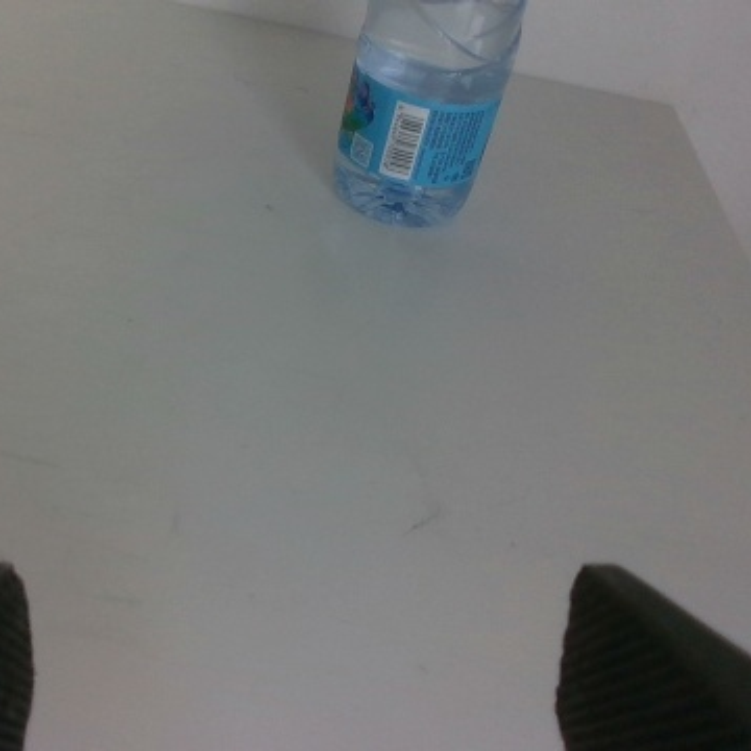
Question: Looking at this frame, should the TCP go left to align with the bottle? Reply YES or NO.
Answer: NO

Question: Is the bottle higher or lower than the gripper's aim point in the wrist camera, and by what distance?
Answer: up: 0.064 meters

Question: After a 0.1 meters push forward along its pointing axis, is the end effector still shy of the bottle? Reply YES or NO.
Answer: YES

